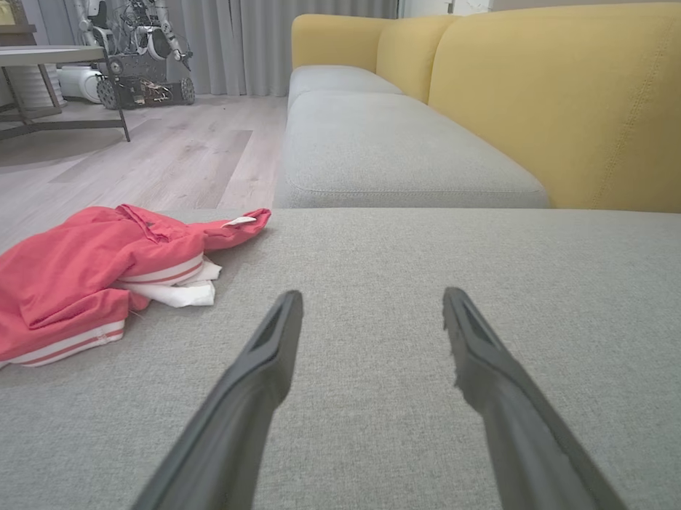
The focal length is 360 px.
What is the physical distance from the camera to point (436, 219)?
1.532ft

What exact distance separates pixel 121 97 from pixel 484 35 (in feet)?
9.014

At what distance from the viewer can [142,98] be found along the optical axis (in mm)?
2895

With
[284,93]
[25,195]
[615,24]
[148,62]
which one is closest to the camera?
[615,24]

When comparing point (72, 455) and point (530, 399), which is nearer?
point (530, 399)

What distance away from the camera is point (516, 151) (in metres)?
0.888

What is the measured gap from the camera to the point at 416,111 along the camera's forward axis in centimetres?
118.1

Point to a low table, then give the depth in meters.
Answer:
(14, 61), 1.568 meters

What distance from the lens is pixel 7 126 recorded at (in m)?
2.265

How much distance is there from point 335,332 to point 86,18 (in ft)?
12.303

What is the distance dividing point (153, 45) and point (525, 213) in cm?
339.0

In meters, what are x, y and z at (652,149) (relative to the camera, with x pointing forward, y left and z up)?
(0.595, -0.569, 0.196)

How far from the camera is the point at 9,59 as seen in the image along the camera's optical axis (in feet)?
5.107

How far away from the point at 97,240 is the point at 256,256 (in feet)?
0.440

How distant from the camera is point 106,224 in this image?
0.325 metres

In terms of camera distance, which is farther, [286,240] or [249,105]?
[249,105]

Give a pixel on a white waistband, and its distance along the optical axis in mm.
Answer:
(185, 294), 301 mm

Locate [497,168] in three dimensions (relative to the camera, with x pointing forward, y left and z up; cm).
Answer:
(73.5, -33.3, 18.4)

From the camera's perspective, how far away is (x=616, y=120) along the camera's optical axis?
1.980ft
